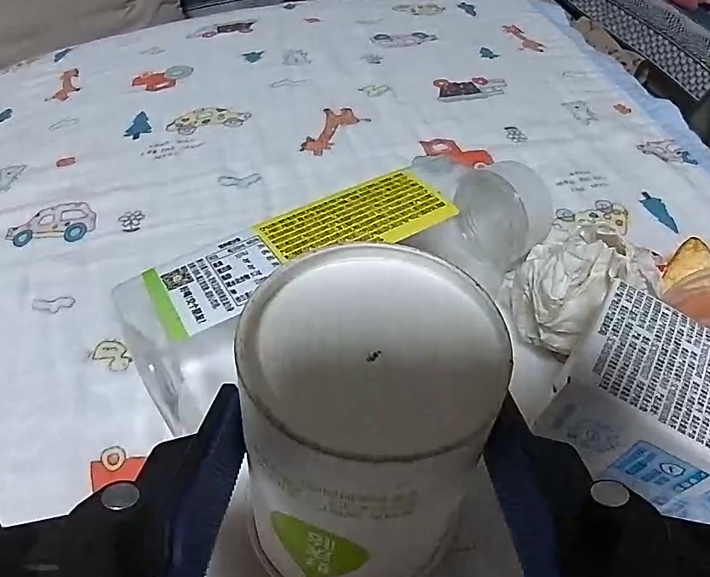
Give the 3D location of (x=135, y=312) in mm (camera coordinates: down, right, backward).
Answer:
(7, -63, -142)

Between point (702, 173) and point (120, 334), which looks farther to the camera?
point (702, 173)

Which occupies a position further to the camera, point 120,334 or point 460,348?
point 120,334

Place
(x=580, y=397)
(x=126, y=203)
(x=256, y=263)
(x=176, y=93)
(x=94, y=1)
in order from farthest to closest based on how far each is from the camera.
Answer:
(x=94, y=1) > (x=176, y=93) > (x=126, y=203) > (x=256, y=263) > (x=580, y=397)

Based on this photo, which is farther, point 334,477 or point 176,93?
point 176,93

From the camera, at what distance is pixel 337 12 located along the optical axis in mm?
417

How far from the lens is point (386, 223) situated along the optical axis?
0.165 metres

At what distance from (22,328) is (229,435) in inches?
6.03

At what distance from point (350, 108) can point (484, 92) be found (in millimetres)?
95

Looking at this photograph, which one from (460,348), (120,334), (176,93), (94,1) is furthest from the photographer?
(94,1)

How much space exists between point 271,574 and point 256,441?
0.072 metres

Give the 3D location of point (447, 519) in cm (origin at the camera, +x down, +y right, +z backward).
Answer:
(5.6, 2.2, -11.7)

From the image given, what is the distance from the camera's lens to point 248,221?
24.1 cm

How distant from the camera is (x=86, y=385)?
183 millimetres

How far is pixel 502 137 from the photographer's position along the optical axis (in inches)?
11.48

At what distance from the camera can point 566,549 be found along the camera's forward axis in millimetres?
69

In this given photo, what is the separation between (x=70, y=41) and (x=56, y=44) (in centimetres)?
2.8

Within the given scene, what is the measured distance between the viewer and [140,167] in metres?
0.269

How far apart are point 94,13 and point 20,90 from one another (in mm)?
633

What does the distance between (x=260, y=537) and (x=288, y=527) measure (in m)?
0.027

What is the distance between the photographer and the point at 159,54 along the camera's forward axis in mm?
363

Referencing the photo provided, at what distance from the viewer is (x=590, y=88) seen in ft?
1.122

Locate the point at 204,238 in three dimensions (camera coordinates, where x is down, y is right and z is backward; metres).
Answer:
(-0.023, -0.069, -0.235)
